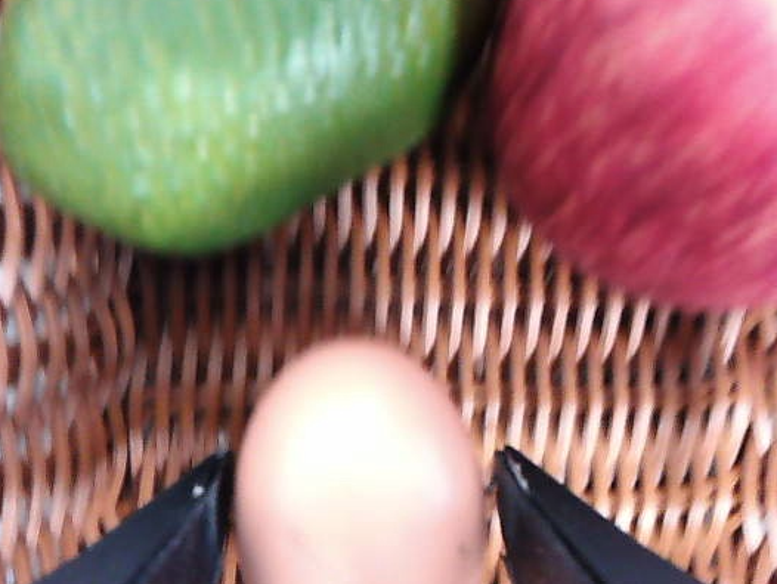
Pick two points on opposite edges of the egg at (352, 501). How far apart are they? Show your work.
Actual span ≈ 3.9 cm
Endpoints: (235, 501), (483, 501)
Span in pixels = 483 − 235 = 248 px
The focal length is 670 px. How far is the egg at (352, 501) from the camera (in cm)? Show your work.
Distance from the camera = focal length × actual span ÷ span in pixels = 670 × 3.9 ÷ 248 = 10.5 cm
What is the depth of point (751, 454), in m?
0.139
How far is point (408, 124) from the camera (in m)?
0.104
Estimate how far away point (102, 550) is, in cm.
8.9
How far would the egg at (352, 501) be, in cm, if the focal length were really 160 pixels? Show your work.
Distance from the camera = focal length × actual span ÷ span in pixels = 160 × 3.9 ÷ 248 = 2.5 cm
